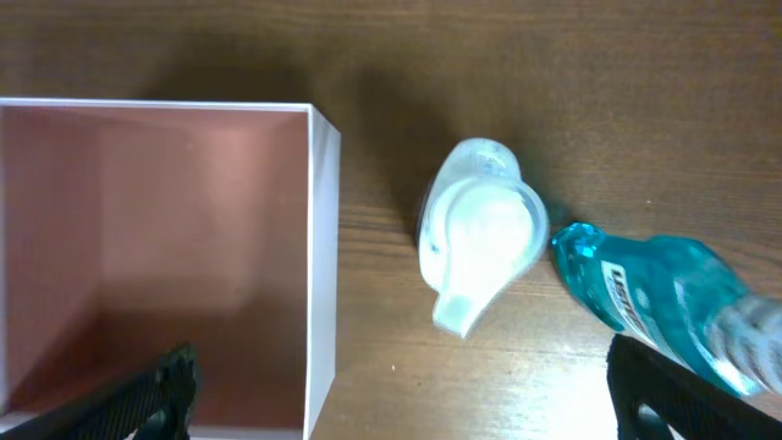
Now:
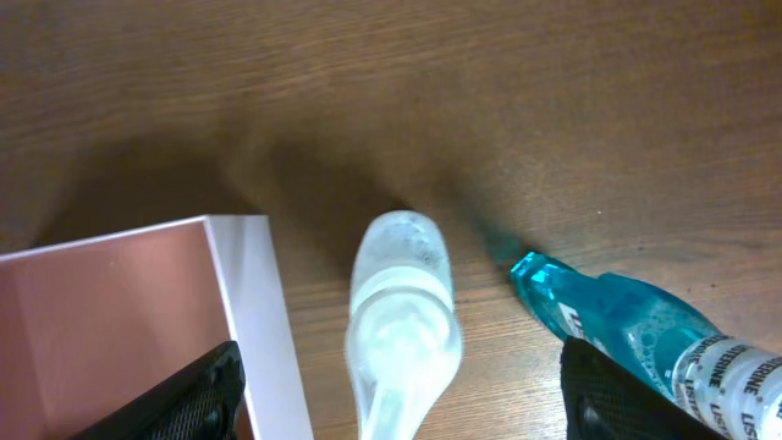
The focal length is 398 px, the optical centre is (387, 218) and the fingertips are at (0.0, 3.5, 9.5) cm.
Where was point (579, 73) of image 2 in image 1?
[664, 67]
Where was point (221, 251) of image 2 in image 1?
[314, 142]
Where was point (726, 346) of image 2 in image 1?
[766, 300]
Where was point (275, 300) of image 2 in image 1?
[333, 210]
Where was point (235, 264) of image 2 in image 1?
[320, 160]
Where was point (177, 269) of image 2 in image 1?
[250, 163]
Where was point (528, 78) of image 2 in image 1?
[614, 61]
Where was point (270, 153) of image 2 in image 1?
[357, 76]
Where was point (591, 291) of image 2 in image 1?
[643, 248]
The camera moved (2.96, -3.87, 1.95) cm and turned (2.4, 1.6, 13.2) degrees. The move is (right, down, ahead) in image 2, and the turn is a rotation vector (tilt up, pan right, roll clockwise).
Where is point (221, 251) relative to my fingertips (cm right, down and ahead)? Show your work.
In image 1: (314, 142)
Lens distortion: small
Without the rotation = (314, 142) rotated by (-2.4, -1.6, -13.2) degrees = (289, 178)
Disparity in y = 178 − 251 = -73 px
Pixels from centre = 178 − 218 = -40 px
Depth = (focal length × move down − pixels from centre × move ahead) ÷ disparity = (398 × (-3.87) − (-40) × 1.95) ÷ (-73) = (-1540.26 − (-78)) ÷ (-73) = -1462.26 ÷ (-73) = 20.0 cm
Right of the camera = (x − centre x) × depth ÷ focal length = (221 − 387) × 20.0 ÷ 398 = -8.3 cm
Down from the camera = (y − centre y) × depth ÷ focal length = (251 − 218) × 20.0 ÷ 398 = 1.7 cm
From the fingertips = (right, down, depth) − fingertips = (-8.3, 1.7, 20.0) − (0.0, 3.5, 9.5) = (-8.3, -1.8, 10.5) cm
Between the fingers? no
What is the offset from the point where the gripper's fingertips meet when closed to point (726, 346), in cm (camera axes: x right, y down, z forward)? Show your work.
In image 1: (766, 300)
Lens distortion: small
Without the rotation = (766, 300) rotated by (-2.4, -1.6, -13.2) degrees = (757, 229)
Disparity in y = 229 − 346 = -117 px
Pixels from centre = 229 − 218 = 11 px
Depth = (focal length × move down − pixels from centre × move ahead) ÷ disparity = (398 × (-3.87) − 11 × 1.95) ÷ (-117) = (-1540.26 − 21.45) ÷ (-117) = -1561.71 ÷ (-117) = 13.3 cm
Right of the camera ≈ 11.5 cm
Down from the camera ≈ 4.3 cm
From the fingertips = (right, down, depth) − fingertips = (11.5, 4.3, 13.3) − (0.0, 3.5, 9.5) = (11.5, 0.8, 3.8) cm
Between the fingers? no
